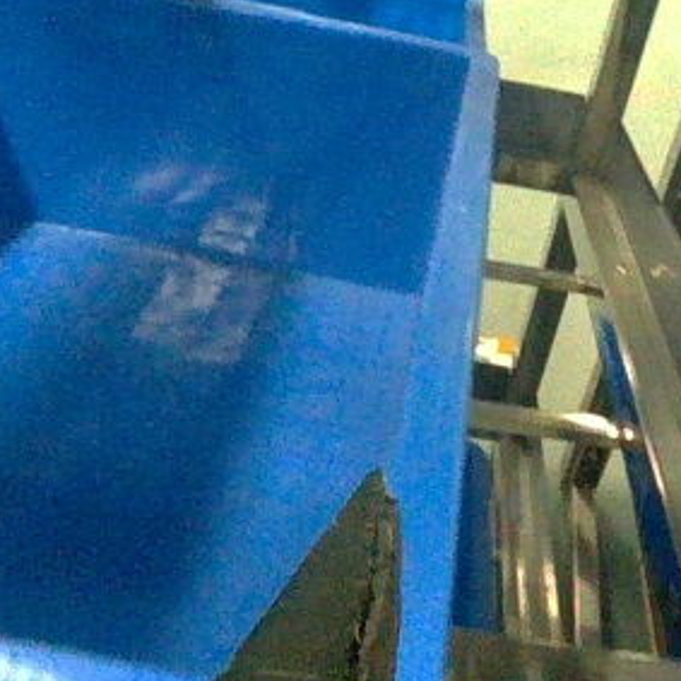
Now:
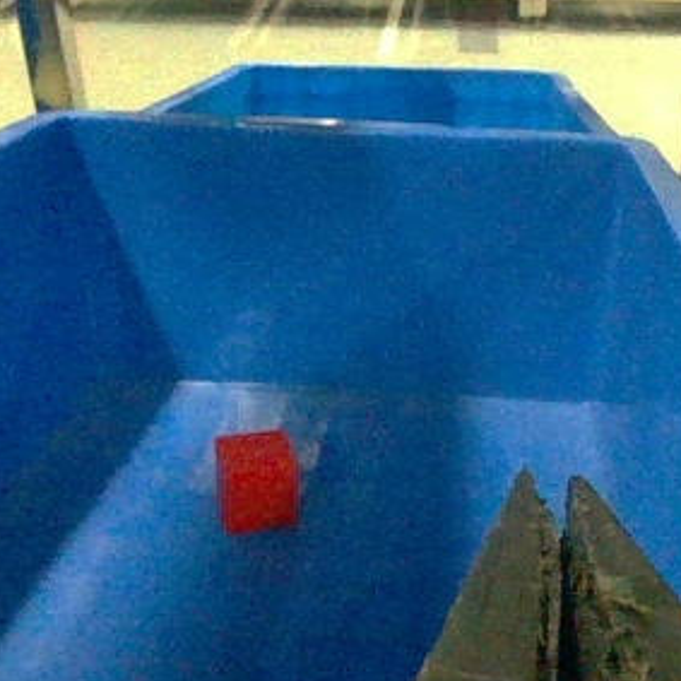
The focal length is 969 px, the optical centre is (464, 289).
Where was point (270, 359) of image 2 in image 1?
[128, 213]
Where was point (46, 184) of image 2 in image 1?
out of view
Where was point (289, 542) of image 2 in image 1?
[92, 380]
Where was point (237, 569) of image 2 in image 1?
[36, 396]
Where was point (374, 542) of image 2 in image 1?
[170, 390]
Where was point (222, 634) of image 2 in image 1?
[4, 449]
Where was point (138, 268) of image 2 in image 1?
[2, 108]
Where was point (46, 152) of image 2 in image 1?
out of view
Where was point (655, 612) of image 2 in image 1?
on the gripper
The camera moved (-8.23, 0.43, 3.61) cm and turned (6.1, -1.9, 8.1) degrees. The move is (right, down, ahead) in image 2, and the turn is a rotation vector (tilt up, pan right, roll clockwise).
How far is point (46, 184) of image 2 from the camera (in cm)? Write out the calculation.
Same point in image 1: out of view, so can't triangulate
Estimated depth ≈ 53.4 cm
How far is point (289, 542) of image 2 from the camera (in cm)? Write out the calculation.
Same point in image 1: (92, 380)
Lens distortion: small
Without the rotation = (92, 380) rotated by (-6.1, 1.9, -8.1) degrees = (146, 533)
Shift in x = 146 - 289 = -143 px
Pixels from centre = 146 - 464 = -318 px
Depth = (focal length * move right - pixels from centre * move ahead) / shift = (969 * (-8.23) - (-318) * 3.61) / (-143) = (-7974.87 - (-1147.98)) / (-143) = -6826.89 / (-143) = 47.7 cm
